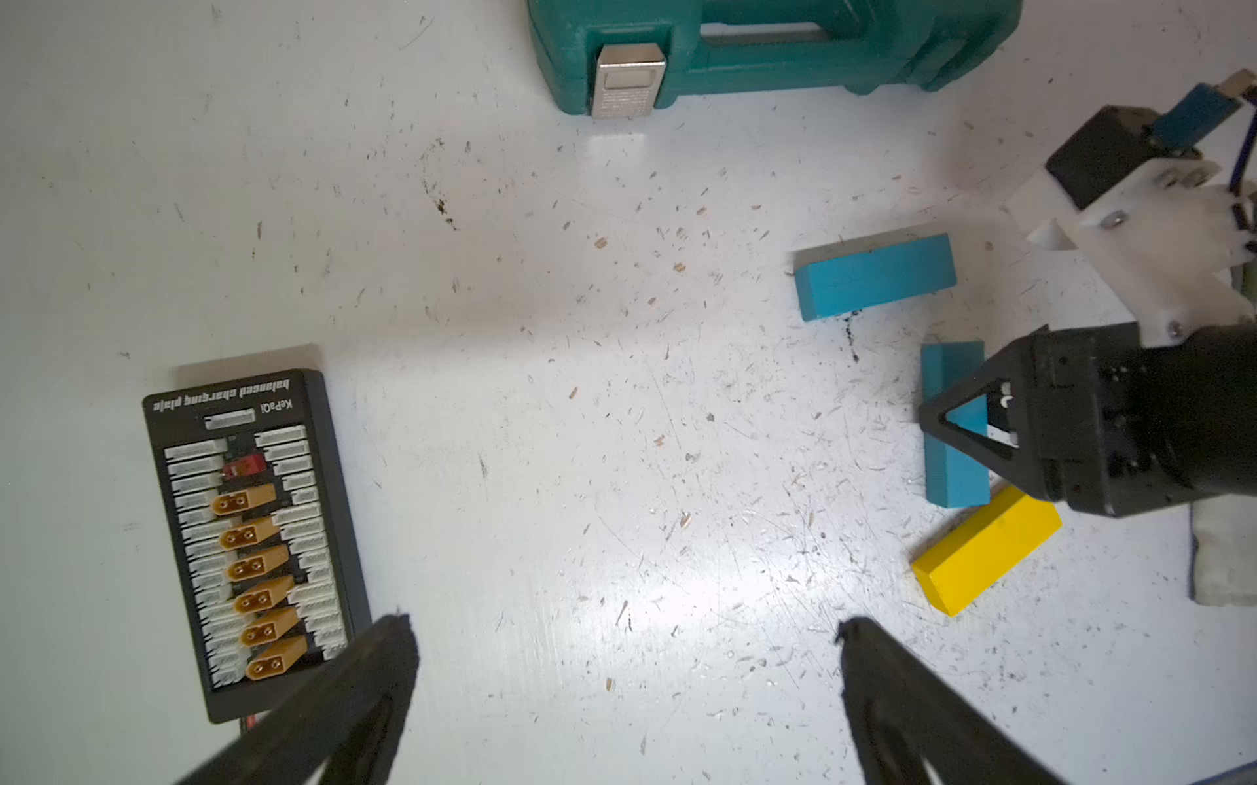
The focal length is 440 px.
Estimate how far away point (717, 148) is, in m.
0.250
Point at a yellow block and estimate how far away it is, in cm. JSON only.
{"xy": [1015, 524], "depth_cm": 26.5}
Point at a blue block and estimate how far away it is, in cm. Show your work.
Location: (901, 271)
Edges: (799, 294), (953, 259)
Apparent span = sqrt((953 - 799)^2 + (294 - 259)^2) = 158 px
True span ≈ 9.3 cm
Distance = focal length * true span / apparent span = 440 * 9.3 / 158 = 25.9 cm
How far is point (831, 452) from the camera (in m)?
0.261
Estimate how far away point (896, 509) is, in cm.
26.7
